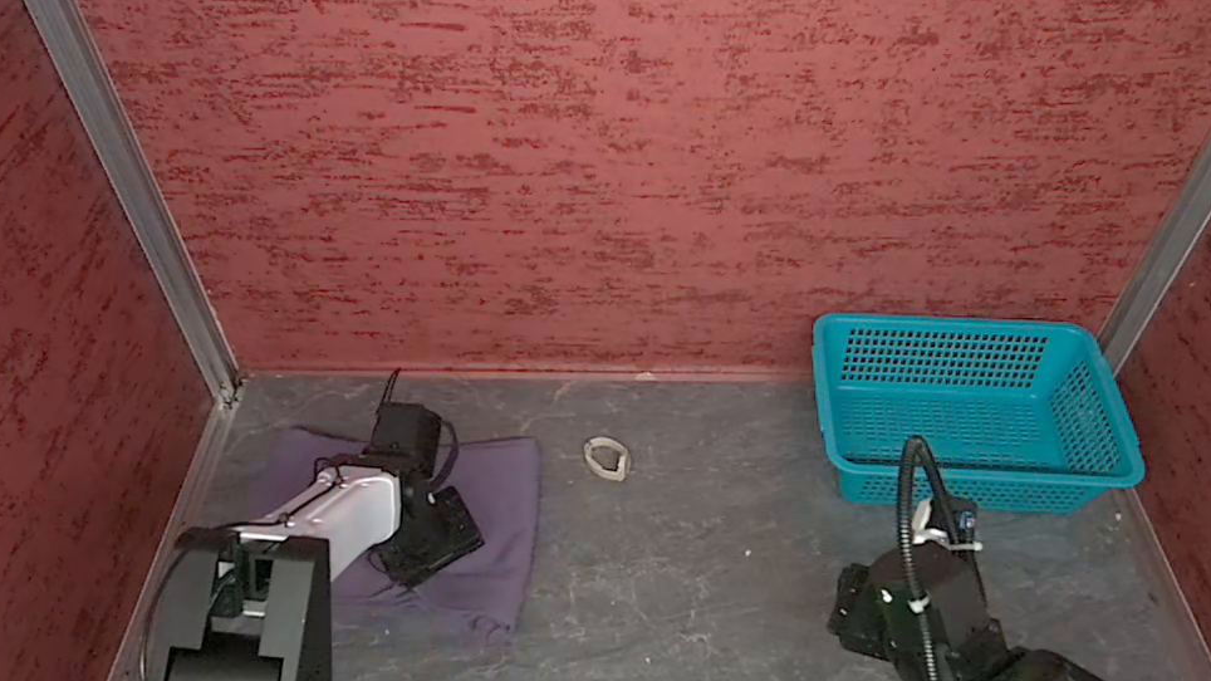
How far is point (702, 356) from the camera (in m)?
1.250
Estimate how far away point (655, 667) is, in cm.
96.7
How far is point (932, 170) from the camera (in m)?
1.019
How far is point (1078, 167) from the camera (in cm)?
102.4
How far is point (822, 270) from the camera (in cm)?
112.7
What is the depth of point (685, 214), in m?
1.060
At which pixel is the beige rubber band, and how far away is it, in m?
(618, 474), 1.117 m
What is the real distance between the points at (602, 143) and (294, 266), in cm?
42.4
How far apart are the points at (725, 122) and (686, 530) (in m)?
0.459
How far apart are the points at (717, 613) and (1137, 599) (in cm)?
47.8
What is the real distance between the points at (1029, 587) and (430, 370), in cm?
80.7
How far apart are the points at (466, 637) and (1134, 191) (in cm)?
91.8
